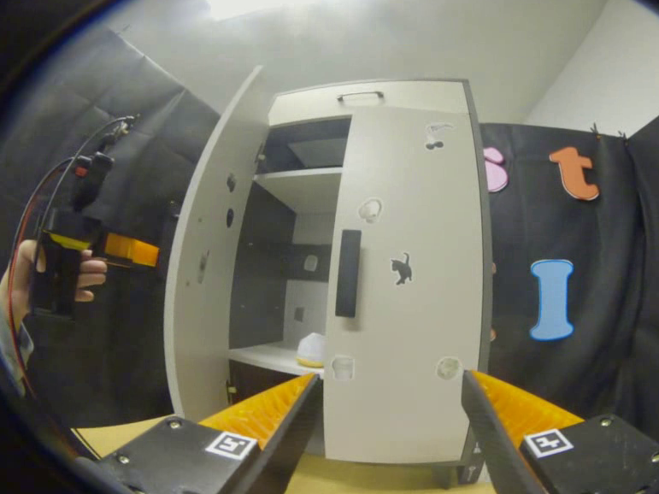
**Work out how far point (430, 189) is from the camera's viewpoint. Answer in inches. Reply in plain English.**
About 17.0 inches.

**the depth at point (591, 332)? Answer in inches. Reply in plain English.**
I'd say 22.8 inches.

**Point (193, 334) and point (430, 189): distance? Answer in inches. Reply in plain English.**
It's about 19.6 inches.

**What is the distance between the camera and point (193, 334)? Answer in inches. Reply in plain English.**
Somewhere near 16.4 inches.

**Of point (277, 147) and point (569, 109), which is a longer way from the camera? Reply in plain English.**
Point (569, 109) is deeper.

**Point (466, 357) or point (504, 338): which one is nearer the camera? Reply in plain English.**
Pretty sure it's point (466, 357).

